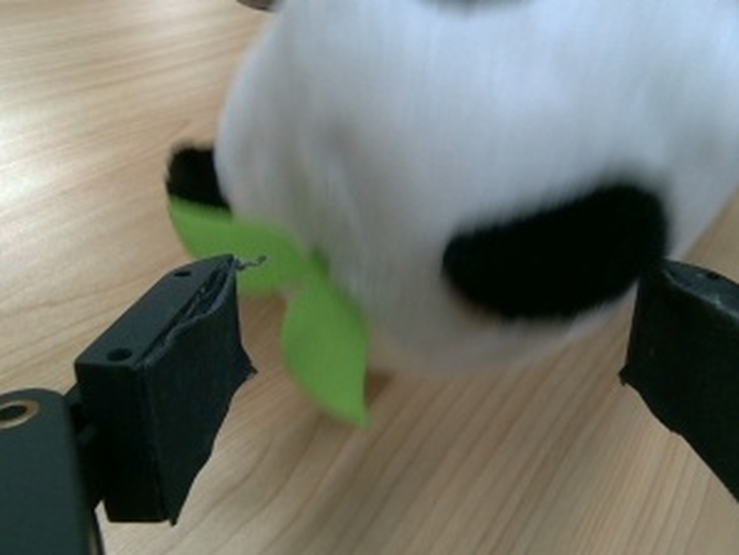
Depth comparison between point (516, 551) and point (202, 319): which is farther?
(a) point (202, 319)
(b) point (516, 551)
b

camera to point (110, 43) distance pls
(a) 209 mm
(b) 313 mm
b

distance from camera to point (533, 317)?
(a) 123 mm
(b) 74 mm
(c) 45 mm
a

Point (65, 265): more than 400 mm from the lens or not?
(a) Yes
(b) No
b

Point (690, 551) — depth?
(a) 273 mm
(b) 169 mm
b

